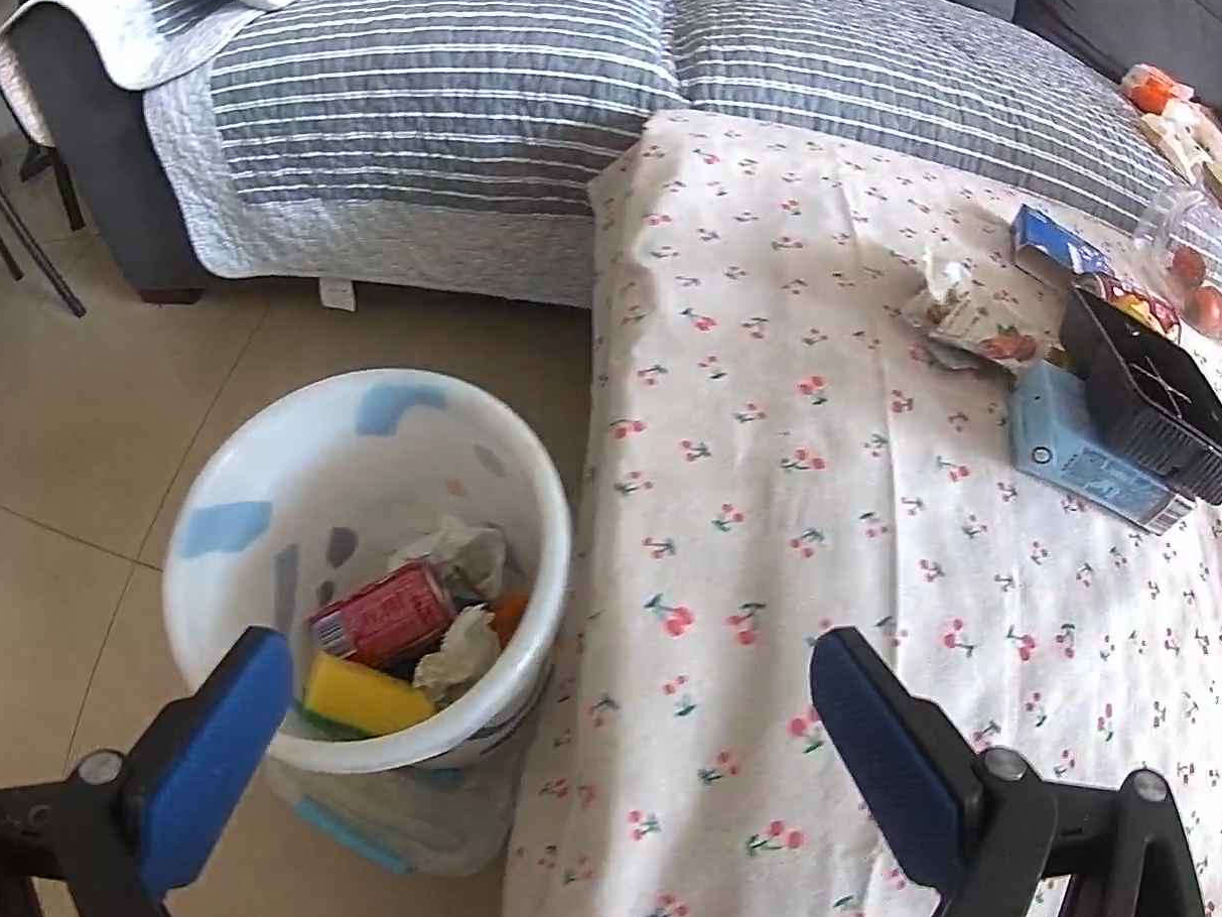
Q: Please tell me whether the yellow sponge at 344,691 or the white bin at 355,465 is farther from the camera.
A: white bin
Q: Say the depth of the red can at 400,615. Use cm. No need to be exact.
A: 35
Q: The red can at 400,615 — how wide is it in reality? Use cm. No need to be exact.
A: 5
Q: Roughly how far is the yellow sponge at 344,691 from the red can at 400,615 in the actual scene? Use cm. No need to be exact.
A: 8
